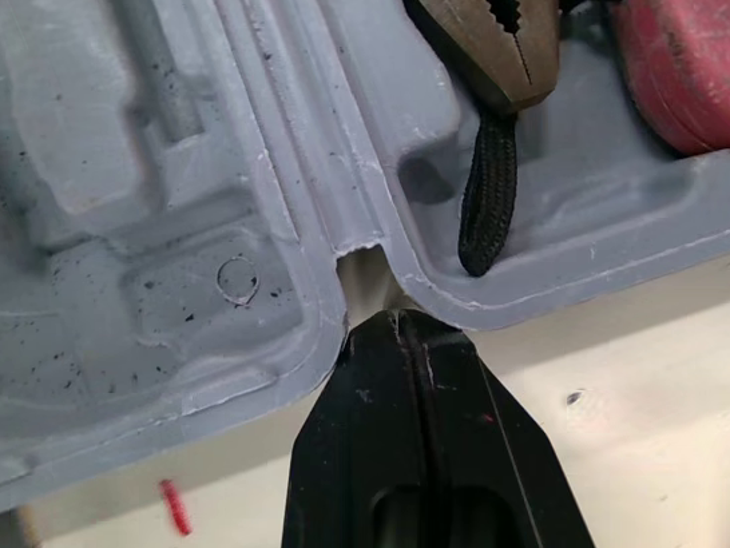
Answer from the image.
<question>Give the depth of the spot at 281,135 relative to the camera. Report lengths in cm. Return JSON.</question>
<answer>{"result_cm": 8.3}</answer>
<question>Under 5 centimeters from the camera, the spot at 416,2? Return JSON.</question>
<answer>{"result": false}</answer>
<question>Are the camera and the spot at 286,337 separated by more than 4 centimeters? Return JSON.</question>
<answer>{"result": true}</answer>
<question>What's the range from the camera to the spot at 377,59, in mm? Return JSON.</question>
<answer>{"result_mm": 88}</answer>
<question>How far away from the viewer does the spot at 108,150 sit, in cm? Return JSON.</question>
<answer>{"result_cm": 9.1}</answer>
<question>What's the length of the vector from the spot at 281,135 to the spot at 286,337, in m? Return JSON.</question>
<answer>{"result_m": 0.033}</answer>
